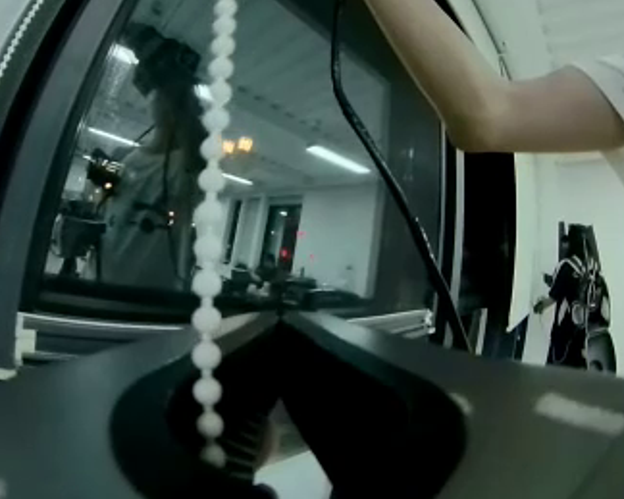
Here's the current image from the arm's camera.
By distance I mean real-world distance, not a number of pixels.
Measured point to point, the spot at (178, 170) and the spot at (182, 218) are 0.050 meters apart.
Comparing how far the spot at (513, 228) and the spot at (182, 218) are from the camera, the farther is the spot at (513, 228).
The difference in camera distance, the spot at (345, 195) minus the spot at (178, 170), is 0.215 meters.
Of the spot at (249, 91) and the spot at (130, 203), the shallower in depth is the spot at (130, 203).
